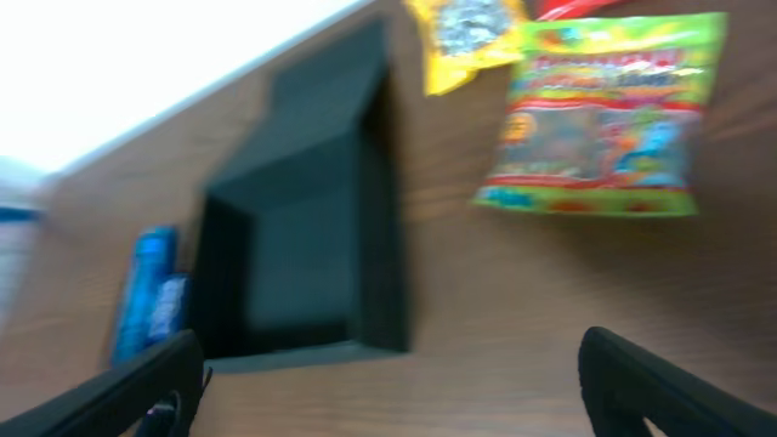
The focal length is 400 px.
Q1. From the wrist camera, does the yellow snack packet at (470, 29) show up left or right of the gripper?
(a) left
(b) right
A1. b

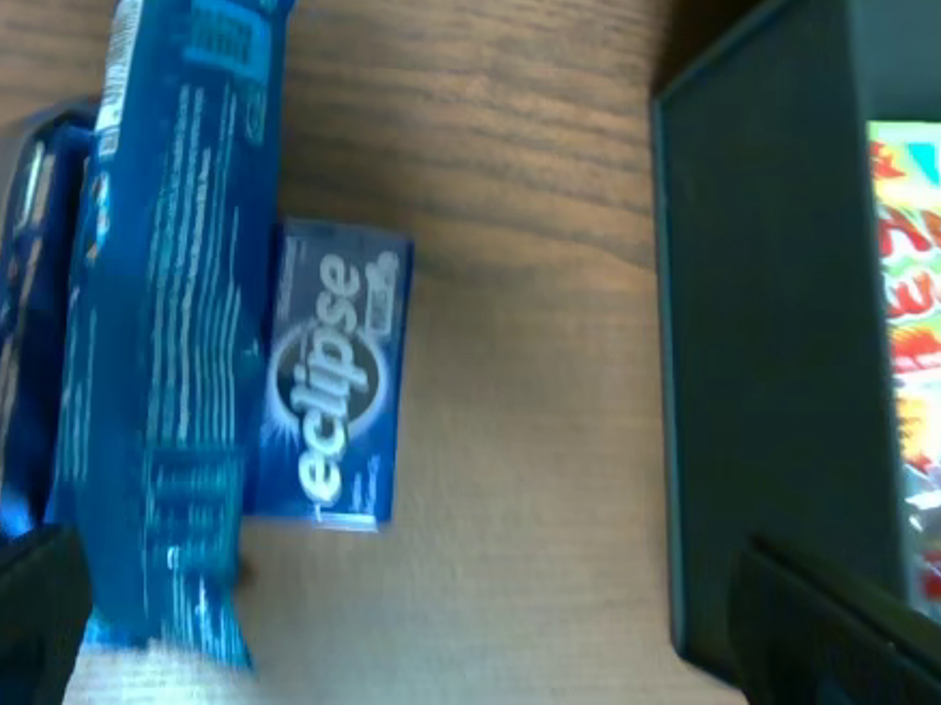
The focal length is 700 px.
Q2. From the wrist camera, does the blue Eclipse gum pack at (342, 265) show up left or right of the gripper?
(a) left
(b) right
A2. a

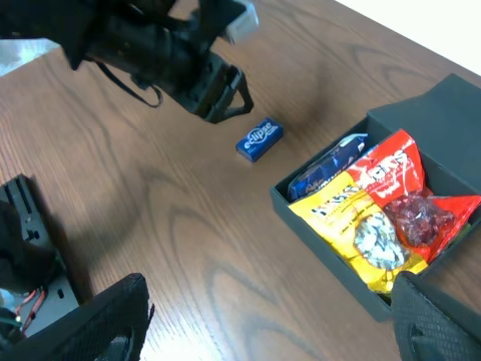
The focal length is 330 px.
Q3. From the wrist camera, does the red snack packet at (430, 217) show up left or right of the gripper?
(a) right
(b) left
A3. a

